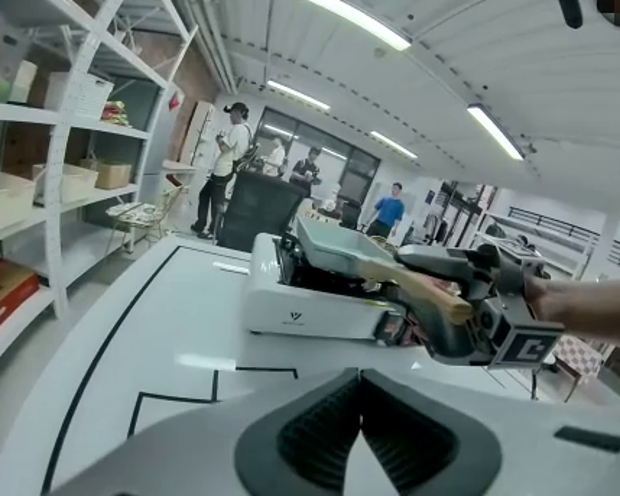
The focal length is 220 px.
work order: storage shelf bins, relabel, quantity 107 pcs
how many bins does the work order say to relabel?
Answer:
107 pcs
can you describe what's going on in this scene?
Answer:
it's a bright indoor workspace with a white table in front, where a hand-held gripper is by a pan with a wooden handle on a white appliance. several people are standing in the background, and there are white shelves with bins and boxes on the left. long lights run along the ceiling.
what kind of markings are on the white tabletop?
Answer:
black lines, some with right-angle corners
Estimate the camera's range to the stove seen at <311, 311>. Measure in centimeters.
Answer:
Looks like 28.5 cm.
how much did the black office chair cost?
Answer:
there's no way to tell the chair's price from this photo.
